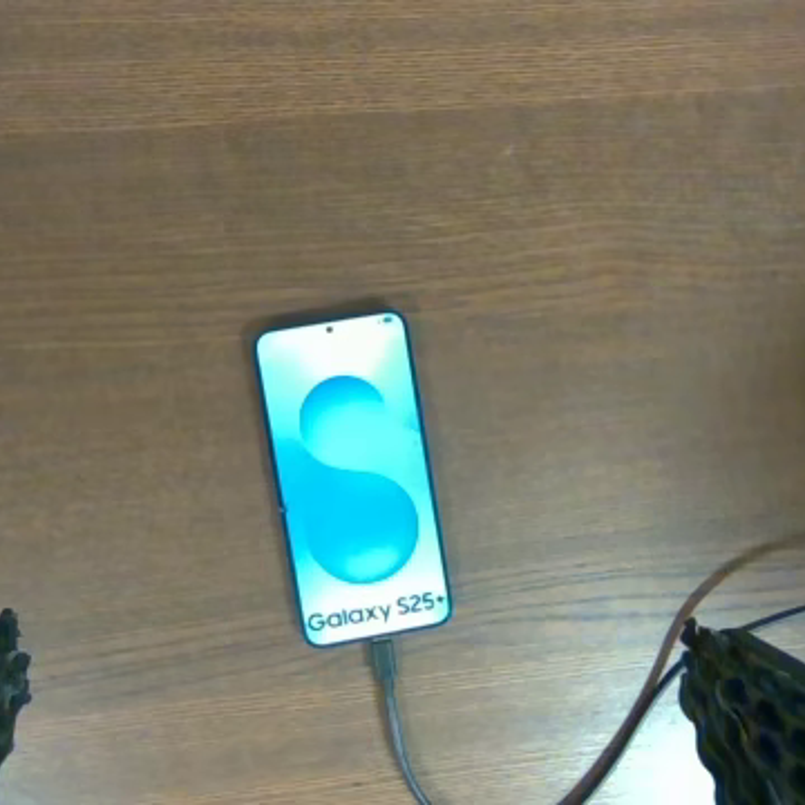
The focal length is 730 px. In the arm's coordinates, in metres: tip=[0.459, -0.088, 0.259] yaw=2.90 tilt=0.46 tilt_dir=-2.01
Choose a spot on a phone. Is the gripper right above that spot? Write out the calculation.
Phone: at (334, 365)
Spot straight below the gripper: (313, 472)
Gap right in the image ~ 0.009 m
Gap up in the image ~ 0.052 m
Image right, in the arm's axes = (cos(yaw), sin(yaw)) = (cos(2.90), sin(2.90)) = (-0.971, 0.239)
Image up, in the arm's axes = (-sin(yaw), cos(yaw)) = (-0.239, -0.971)
Move = gap right * image right + gap up * image up = 0.009 * (-0.971, 0.239) + 0.052 * (-0.239, -0.971) = (-0.021, -0.048) m
Target = tip + move = (0.459, -0.088) + (-0.021, -0.048) = (0.438, -0.136) m
Distance to move = sqrt((-0.021)**2 + (-0.048)**2) = 0.052 m
Lined up (within 0.02 m)? 0.052 >= 0.02, so no
